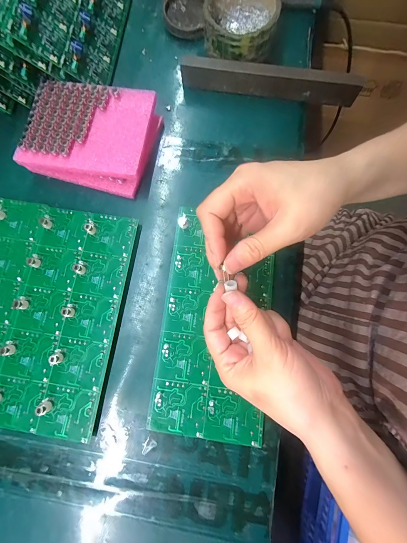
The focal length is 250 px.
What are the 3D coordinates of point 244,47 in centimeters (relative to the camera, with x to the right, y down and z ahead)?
(4.9, -27.0, 30.6)

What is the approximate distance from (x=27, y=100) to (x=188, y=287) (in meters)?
0.32

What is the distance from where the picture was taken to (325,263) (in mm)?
384

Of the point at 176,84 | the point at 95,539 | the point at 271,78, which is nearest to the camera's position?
the point at 95,539

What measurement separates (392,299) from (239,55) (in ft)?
1.09

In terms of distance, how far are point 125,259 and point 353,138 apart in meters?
0.91

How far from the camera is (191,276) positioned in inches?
10.63

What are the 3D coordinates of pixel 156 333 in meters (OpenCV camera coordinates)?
(-0.049, 0.065, 0.266)

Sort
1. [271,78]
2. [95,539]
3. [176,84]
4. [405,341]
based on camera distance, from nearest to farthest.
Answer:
[405,341] < [95,539] < [271,78] < [176,84]

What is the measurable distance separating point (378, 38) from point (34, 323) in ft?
4.21

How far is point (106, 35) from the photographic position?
33.3cm

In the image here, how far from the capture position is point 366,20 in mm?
813

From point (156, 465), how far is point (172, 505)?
35 mm

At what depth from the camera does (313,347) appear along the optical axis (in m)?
0.32

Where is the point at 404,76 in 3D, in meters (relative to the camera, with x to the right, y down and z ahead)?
(0.504, -0.489, 0.637)

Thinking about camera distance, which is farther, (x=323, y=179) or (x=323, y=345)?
(x=323, y=345)

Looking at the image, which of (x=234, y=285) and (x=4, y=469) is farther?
(x=4, y=469)

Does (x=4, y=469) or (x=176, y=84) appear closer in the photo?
(x=4, y=469)

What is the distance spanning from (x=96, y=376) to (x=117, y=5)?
0.48m

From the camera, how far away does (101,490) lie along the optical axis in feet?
0.77

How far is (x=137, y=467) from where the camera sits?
240mm

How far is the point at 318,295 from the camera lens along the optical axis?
35.3 cm

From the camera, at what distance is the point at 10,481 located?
0.785 feet
